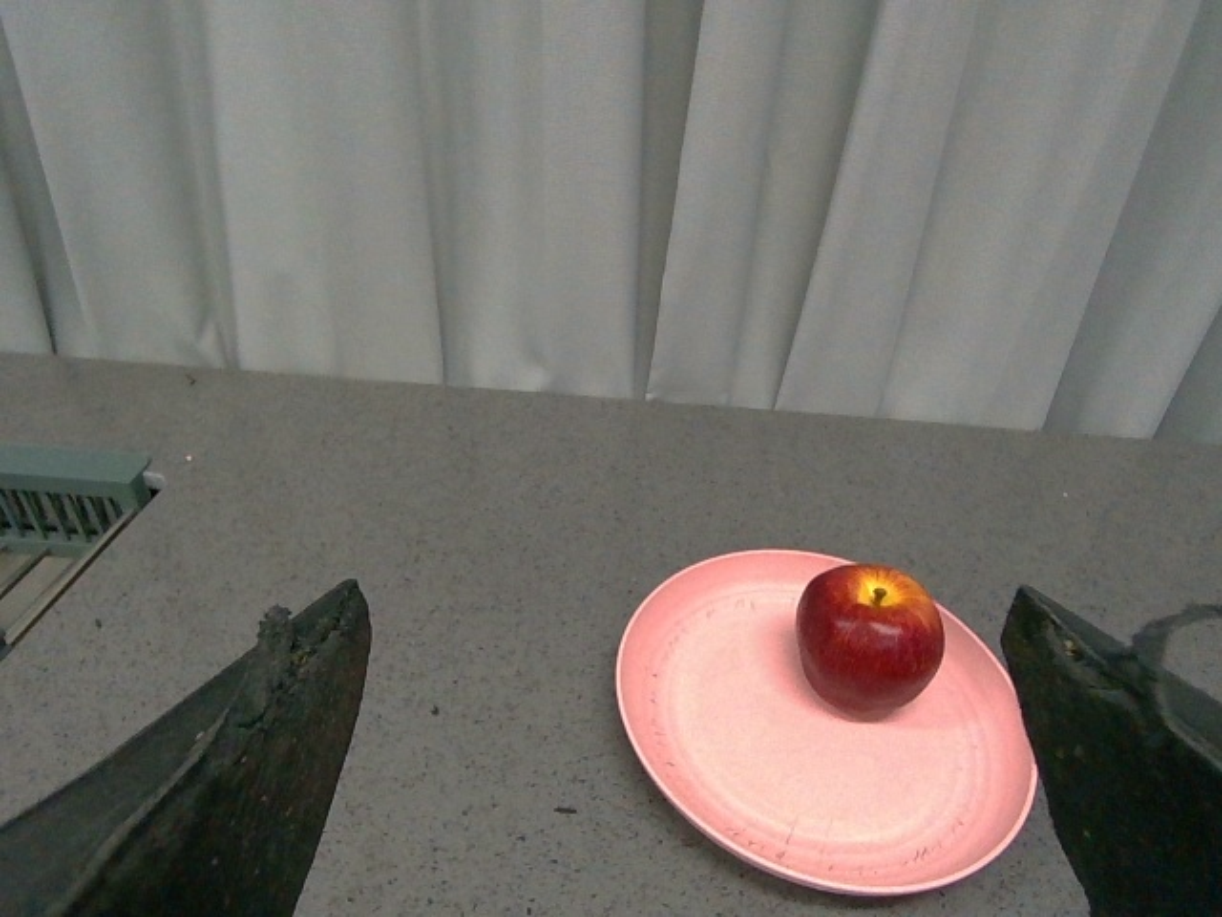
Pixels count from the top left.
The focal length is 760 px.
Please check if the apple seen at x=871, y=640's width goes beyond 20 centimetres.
nope
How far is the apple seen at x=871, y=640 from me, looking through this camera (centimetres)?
39.6 centimetres
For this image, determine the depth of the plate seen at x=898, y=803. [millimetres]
387 millimetres
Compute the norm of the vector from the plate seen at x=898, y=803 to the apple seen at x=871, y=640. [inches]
3.3 inches
